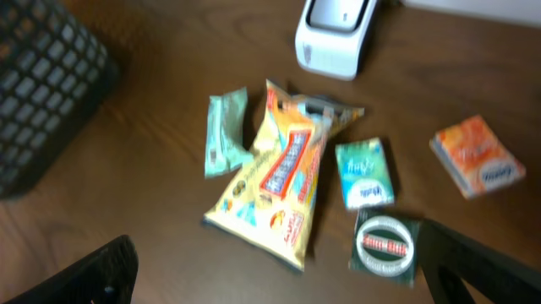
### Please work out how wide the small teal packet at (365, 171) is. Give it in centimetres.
It measures about 5.3 centimetres.

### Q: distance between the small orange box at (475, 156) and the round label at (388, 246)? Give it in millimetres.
Looks like 129 millimetres.

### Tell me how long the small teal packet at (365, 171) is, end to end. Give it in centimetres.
I'd guess 7.4 centimetres.

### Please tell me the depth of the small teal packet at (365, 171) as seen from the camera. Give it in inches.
12.1 inches.

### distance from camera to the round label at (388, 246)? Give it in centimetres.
About 28.1 centimetres from the camera.

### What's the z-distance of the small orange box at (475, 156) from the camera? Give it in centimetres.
It's about 28.0 centimetres away.

